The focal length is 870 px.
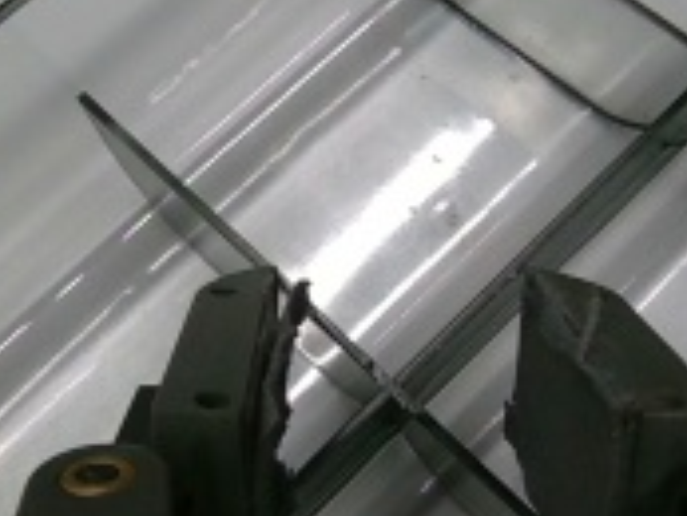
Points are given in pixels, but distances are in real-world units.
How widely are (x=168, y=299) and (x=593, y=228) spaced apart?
0.207 feet

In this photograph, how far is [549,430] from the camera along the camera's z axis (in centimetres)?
7.7

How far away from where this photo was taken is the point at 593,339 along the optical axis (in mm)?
73

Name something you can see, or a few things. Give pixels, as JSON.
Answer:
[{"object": "thin internal divider", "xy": [176, 208]}]

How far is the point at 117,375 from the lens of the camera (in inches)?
5.00

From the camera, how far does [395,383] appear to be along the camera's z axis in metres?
0.10

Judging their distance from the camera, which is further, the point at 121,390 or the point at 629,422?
the point at 121,390

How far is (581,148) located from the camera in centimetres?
13.5

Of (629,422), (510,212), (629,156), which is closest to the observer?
(629,422)

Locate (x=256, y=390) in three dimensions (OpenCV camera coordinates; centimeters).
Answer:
(-0.7, 1.1, 7.0)

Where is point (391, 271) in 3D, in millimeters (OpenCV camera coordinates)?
(7, 2, 129)

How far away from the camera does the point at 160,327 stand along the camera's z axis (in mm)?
129

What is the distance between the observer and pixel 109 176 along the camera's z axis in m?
0.14

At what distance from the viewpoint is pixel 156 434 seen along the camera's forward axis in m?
0.06

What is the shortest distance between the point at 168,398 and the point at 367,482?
58mm

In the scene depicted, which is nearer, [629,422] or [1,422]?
[629,422]

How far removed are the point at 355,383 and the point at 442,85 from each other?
0.05m

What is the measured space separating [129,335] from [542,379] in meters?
0.07
